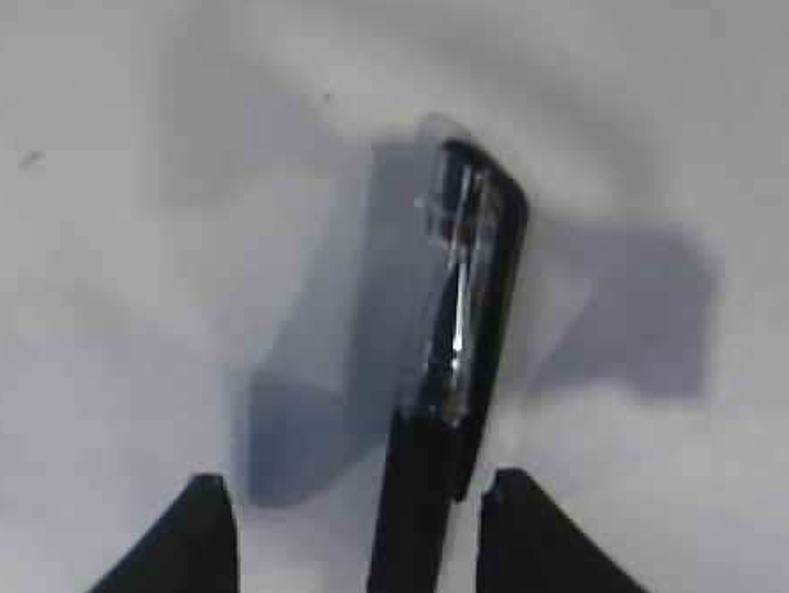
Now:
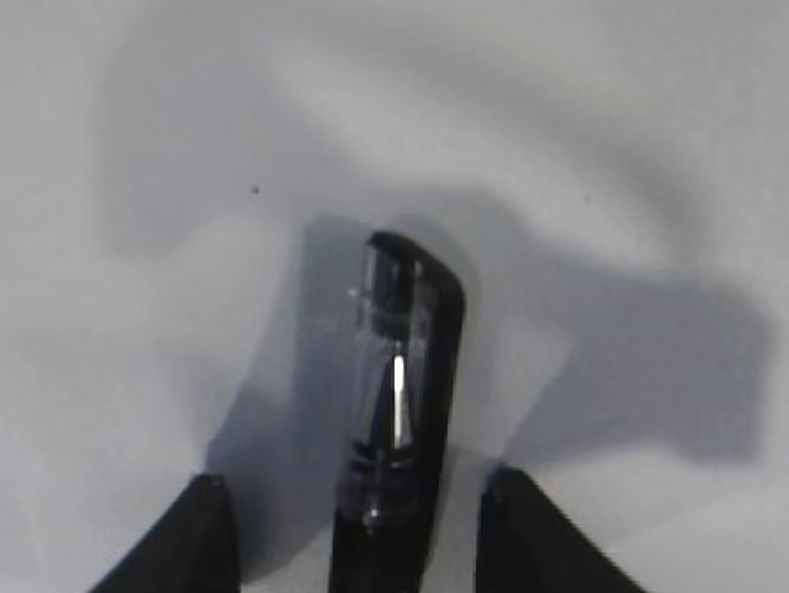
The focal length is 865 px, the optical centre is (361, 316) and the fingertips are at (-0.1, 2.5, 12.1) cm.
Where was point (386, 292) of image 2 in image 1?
[457, 195]
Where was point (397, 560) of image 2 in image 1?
[449, 459]
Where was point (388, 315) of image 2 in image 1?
[458, 218]
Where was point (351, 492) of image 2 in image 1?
[410, 391]
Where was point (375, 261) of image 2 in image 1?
[447, 165]
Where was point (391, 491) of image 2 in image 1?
[449, 390]
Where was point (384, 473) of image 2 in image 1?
[444, 372]
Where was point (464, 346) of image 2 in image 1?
[523, 256]
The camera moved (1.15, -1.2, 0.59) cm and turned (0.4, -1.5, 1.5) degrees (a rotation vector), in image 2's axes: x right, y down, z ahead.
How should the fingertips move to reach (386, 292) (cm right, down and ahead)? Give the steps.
In image 1: (457, 195)
Lens distortion: small
Corrected for the turn = (457, 195) rotated by (-0.4, 1.5, -1.5) degrees = (477, 198)
Shift in y = 198 - 292 = -94 px
Pixels from centre = 198 - 316 = -118 px
Depth = (focal length * move down - pixels from centre * move ahead) / shift = (865 * (-1.2) - (-118) * 0.59) / (-94) = (-1038 - (-69.62)) / (-94) = -968.38 / (-94) = 10.3 cm
Right of the camera = (x - centre x) * depth / focal length = (386 - 361) * 10.3 / 865 = 0.3 cm
Down from the camera = (y - centre y) * depth / focal length = (292 - 316) * 10.3 / 865 = -0.3 cm
Offset = (right, down, depth) - fingertips = (0.3, -0.3, 10.3) - (-0.1, 2.5, 12.1) = (0.4, -2.8, -1.8) cm
Between the fingers? no
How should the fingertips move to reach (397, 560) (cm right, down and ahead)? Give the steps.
In image 1: (449, 459)
Lens distortion: small
Corrected for the turn = (449, 459) rotated by (-0.4, 1.5, -1.5) degrees = (476, 463)
Shift in y = 463 - 560 = -97 px
Pixels from centre = 463 - 316 = 147 px
Depth = (focal length * move down - pixels from centre * move ahead) / shift = (865 * (-1.2) - 147 * 0.59) / (-97) = (-1038 - 86.73) / (-97) = -1124.73 / (-97) = 11.6 cm
Right of the camera = (x - centre x) * depth / focal length = (397 - 361) * 11.6 / 865 = 0.5 cm
Down from the camera = (y - centre y) * depth / focal length = (560 - 316) * 11.6 / 865 = 3.3 cm
Offset = (right, down, depth) - fingertips = (0.5, 3.3, 11.6) - (-0.1, 2.5, 12.1) = (0.6, 0.8, -0.5) cm
Between the fingers? yes
